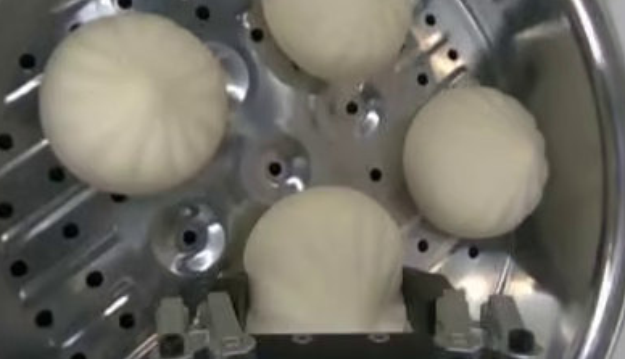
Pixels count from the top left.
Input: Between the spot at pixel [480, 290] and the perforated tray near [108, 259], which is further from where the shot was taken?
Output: The spot at pixel [480, 290] is the more distant one.
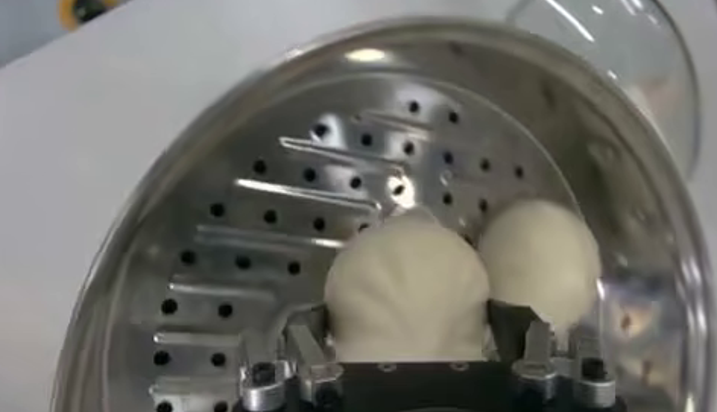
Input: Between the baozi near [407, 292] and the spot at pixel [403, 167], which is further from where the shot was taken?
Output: The spot at pixel [403, 167] is the more distant one.
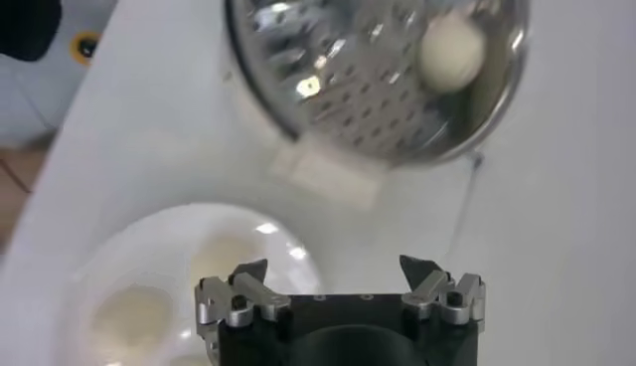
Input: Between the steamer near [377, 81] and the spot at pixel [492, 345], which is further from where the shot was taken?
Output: The spot at pixel [492, 345] is the more distant one.
